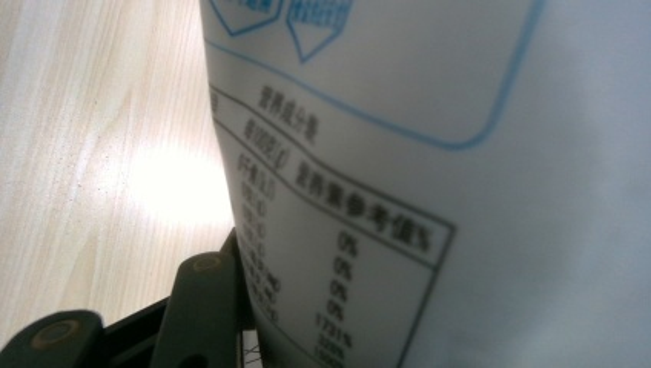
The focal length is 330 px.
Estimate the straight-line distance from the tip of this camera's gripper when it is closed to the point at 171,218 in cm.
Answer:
20.9

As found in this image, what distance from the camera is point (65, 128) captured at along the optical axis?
0.516 feet

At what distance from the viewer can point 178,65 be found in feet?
0.839

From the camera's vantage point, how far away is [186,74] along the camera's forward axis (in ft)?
0.885

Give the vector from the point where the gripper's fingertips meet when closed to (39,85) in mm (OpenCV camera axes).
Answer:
(-131, -49, 30)

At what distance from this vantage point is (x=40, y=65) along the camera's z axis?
14.2cm

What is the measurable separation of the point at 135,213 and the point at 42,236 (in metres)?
0.071

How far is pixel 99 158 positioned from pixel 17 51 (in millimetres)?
64

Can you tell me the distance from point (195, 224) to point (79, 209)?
0.497 feet

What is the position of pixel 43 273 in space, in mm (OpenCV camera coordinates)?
(-131, 42, 154)

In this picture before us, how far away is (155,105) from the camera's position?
0.231 m

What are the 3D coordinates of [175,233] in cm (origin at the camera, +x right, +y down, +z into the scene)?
(-12.6, 4.2, 28.0)

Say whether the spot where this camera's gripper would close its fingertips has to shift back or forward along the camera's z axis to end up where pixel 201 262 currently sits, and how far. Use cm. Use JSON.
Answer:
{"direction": "back", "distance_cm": 3.1}

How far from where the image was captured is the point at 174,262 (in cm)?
28.4

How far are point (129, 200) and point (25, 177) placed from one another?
0.075m

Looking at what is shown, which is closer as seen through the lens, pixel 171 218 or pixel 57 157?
pixel 57 157

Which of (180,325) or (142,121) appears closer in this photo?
(180,325)

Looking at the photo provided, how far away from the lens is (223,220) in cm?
39.8

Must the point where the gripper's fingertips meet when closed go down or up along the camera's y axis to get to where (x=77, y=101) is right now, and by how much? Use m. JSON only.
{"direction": "up", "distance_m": 0.047}

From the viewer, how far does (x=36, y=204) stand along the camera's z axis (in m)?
0.146

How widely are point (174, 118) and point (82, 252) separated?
0.391 feet

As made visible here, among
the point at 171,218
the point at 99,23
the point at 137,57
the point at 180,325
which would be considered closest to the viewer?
the point at 180,325

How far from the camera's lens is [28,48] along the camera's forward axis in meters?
0.136

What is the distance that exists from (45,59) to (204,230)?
8.92 inches

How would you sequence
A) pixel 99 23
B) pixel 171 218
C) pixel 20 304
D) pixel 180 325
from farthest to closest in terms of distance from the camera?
1. pixel 171 218
2. pixel 99 23
3. pixel 20 304
4. pixel 180 325

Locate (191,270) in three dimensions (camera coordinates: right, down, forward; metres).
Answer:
(-0.031, 0.020, 0.078)

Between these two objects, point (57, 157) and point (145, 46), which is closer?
point (57, 157)
